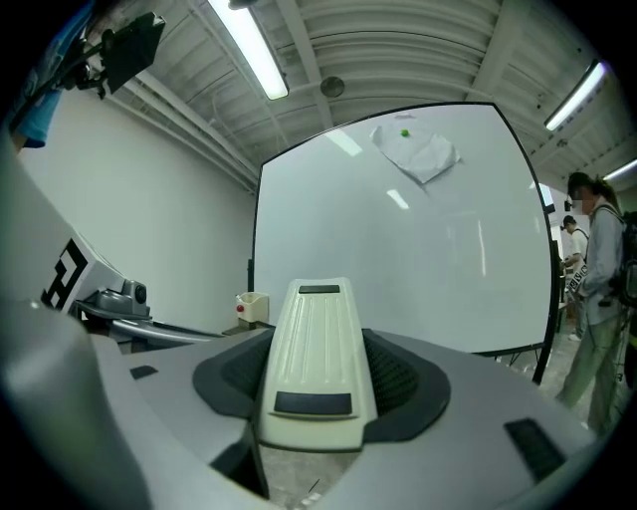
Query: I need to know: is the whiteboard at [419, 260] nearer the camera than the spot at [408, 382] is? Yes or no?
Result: no
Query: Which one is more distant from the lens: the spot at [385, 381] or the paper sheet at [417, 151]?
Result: The paper sheet at [417, 151] lies farther out.
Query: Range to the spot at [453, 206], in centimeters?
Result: Roughly 34.7cm.
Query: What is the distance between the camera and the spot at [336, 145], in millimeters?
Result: That's 565mm.
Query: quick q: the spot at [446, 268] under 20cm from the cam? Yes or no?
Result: no
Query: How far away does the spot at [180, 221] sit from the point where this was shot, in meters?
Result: Around 1.420m.
